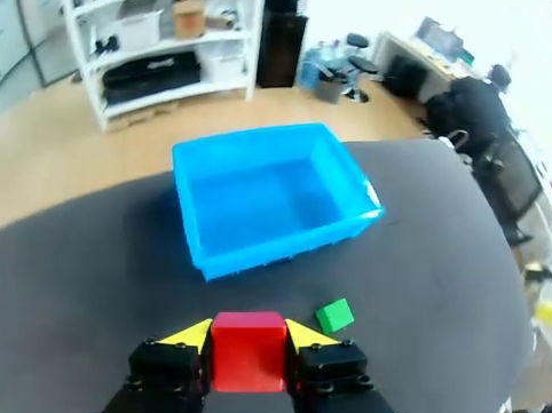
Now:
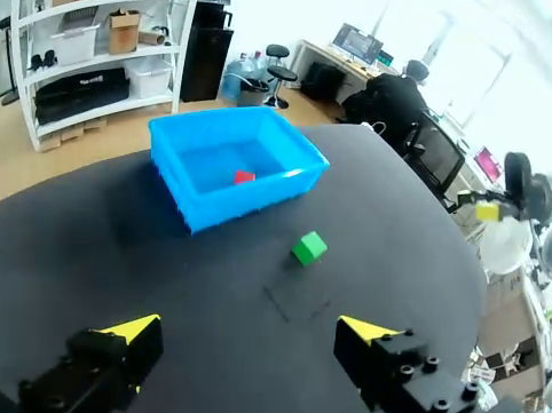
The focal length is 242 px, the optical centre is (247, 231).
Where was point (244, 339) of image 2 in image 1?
[234, 396]
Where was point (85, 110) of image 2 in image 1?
[154, 93]
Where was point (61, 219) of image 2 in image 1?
[89, 242]
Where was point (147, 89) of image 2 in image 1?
[219, 74]
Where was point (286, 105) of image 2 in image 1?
[367, 99]
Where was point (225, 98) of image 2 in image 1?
[302, 88]
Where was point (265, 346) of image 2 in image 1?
[252, 406]
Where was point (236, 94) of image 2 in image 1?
[314, 83]
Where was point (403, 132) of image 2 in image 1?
[483, 143]
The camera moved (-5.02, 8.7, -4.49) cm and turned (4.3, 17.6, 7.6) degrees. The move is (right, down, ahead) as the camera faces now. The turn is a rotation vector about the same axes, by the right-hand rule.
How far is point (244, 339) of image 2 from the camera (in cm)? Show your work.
Same point in image 1: (234, 396)
Lens distortion: too large to triangulate
Depth by eye ≈ 24.0 cm
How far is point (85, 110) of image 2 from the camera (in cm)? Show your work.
Same point in image 1: (154, 93)
Lens distortion: too large to triangulate
Depth by eye ≈ 122.8 cm
